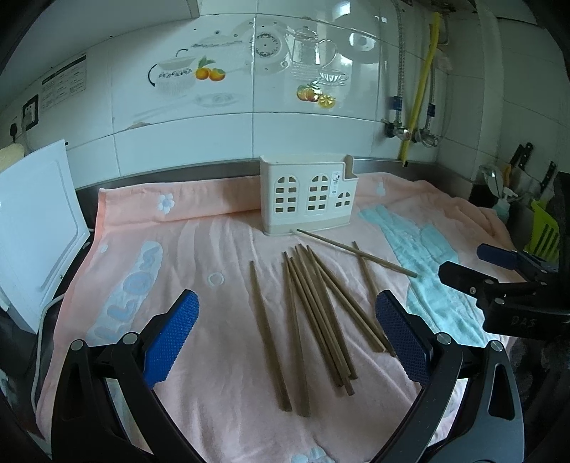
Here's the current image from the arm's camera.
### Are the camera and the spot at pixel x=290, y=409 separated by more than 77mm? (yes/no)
yes

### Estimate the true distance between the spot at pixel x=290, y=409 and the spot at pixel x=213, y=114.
roughly 51.6cm

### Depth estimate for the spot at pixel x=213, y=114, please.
roughly 40.6cm

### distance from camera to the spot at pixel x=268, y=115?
roughly 44.3cm

